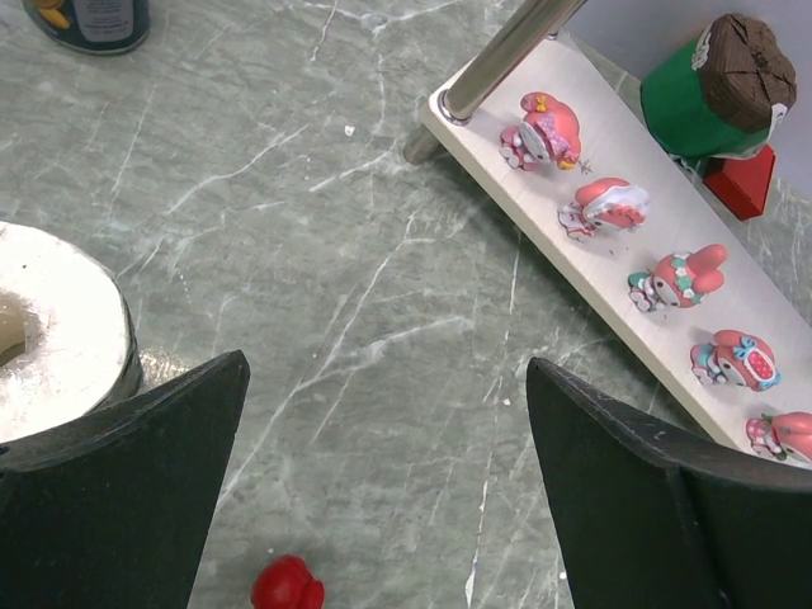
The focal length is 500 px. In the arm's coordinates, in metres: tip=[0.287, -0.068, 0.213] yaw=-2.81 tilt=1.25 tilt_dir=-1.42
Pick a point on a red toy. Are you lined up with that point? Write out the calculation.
Red toy: pixel (286, 584)
Going straight down, the gripper lands at: (252, 421)
Error right in the picture ≈ 0.017 m
Error up in the picture ≈ -0.087 m
Picture right, in the arm's axes = (cos(yaw), sin(yaw)) = (cos(-2.81), sin(-2.81)) = (-0.946, -0.326)
Picture up, in the arm's axes = (-sin(yaw), cos(yaw)) = (0.326, -0.946)
Move = error right × picture right + error up × picture up = 0.017 × (-0.946, -0.326) + (-0.087) × (0.326, -0.946) = (-0.044, 0.077) m
Goal = tip + move = (0.287, -0.068) + (-0.044, 0.077) = (0.243, 0.009) m
Distance to move = √((-0.044)² + 0.077²) = 0.089 m
Lined up (within 0.02 m)? 0.089 ≥ 0.02, so no
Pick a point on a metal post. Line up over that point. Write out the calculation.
Metal post: pixel (539, 18)
Going straight down, the gripper lands at: (252, 421)
Error right in the picture ≈ 0.105 m
Error up in the picture ≈ 0.220 m
Picture right, in the arm's axes = (cos(yaw), sin(yaw)) = (cos(-2.81), sin(-2.81)) = (-0.946, -0.326)
Picture up, in the arm's axes = (-sin(yaw), cos(yaw)) = (0.326, -0.946)
Move = error right × picture right + error up × picture up = 0.105 × (-0.946, -0.326) + 0.220 × (0.326, -0.946) = (-0.028, -0.242) m
Goal = tip + move = (0.287, -0.068) + (-0.028, -0.242) = (0.259, -0.310) m
Distance to move = √((-0.028)² + (-0.242)²) = 0.244 m
Lined up before the move (within 0.02 m)? 0.244 ≥ 0.02, so no
